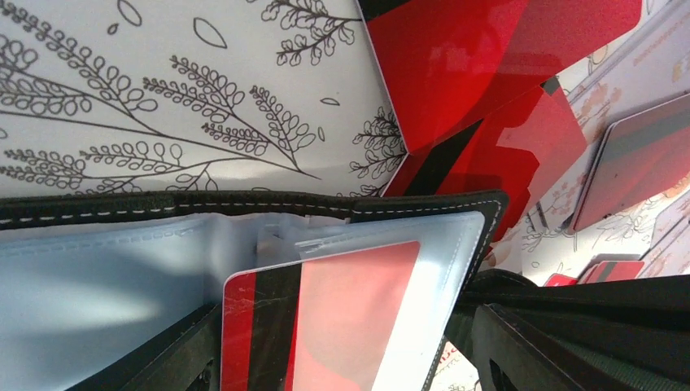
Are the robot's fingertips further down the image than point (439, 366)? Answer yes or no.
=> no
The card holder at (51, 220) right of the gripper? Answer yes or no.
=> no
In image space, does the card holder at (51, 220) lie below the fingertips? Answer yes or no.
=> no
